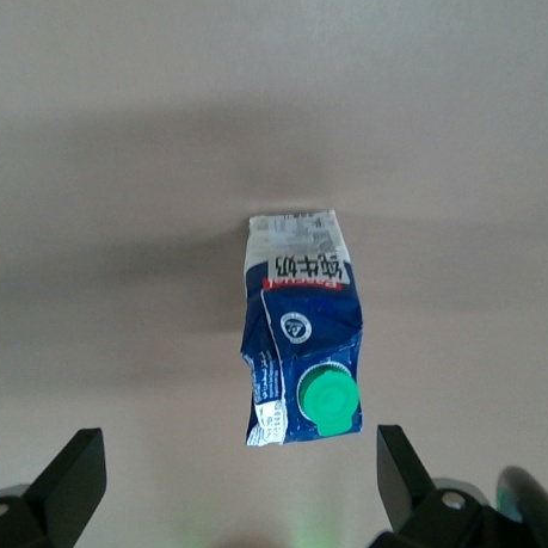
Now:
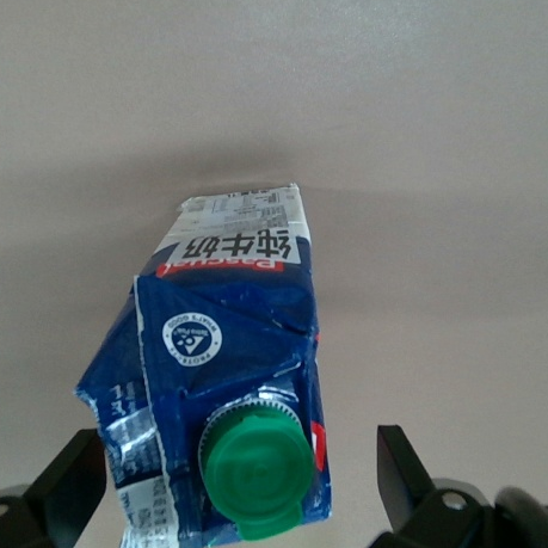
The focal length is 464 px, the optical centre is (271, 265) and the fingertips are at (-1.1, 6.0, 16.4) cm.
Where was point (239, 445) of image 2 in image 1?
[321, 386]
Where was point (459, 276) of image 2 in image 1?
[453, 281]
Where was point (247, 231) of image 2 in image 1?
[309, 253]
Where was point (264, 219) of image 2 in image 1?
[316, 242]
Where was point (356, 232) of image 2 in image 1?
[375, 246]
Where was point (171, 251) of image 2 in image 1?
[266, 268]
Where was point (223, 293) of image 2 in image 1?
[310, 302]
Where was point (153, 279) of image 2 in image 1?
[271, 293]
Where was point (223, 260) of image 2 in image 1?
[304, 280]
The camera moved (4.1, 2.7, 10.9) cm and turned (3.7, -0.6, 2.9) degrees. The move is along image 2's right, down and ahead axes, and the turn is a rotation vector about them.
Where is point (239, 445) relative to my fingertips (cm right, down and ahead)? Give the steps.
In image 1: (321, 386)
Lens distortion: small
Without the rotation = (321, 386) rotated by (-3.7, 0.6, -2.9) degrees = (334, 416)
Shift in x = 334 - 239 = 95 px
Pixels from centre = 334 - 271 = 63 px
Depth = (focal length · move right - pixels from centre · move ahead) / shift = (464 · 4.1 - 63 · 10.9) / 95 = (1902.4 - 686.7) / 95 = 1215.7 / 95 = 12.8 cm
Right of the camera = (x - centre x) · depth / focal length = (239 - 271) · 12.8 / 464 = -0.9 cm
Down from the camera = (y - centre y) · depth / focal length = (445 - 265) · 12.8 / 464 = 5.0 cm
Offset = (right, down, depth) - fingertips = (-0.9, 5.0, 12.8) - (-1.1, 6.0, 16.4) = (0.2, -1.0, -3.6) cm
Would closing now pinch that exact spot? maybe
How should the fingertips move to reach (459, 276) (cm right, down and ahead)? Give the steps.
In image 1: (453, 281)
Lens distortion: small
Without the rotation = (453, 281) rotated by (-3.7, 0.6, -2.9) degrees = (461, 302)
Shift in y = 302 - 276 = 26 px
Pixels from centre = 302 - 265 = 37 px
Depth = (focal length · move down - pixels from centre · move ahead) / shift = (464 · 2.7 - 37 · 10.9) / 26 = (1252.8 - 403.3) / 26 = 849.5 / 26 = 32.7 cm
Right of the camera = (x - centre x) · depth / focal length = (459 - 271) · 32.7 / 464 = 13.2 cm
Down from the camera = (y - centre y) · depth / focal length = (276 - 265) · 32.7 / 464 = 0.8 cm
Offset = (right, down, depth) - fingertips = (13.2, 0.8, 32.7) - (-1.1, 6.0, 16.4) = (14.3, -5.2, 16.3) cm
Would closing now pinch that exact spot? no
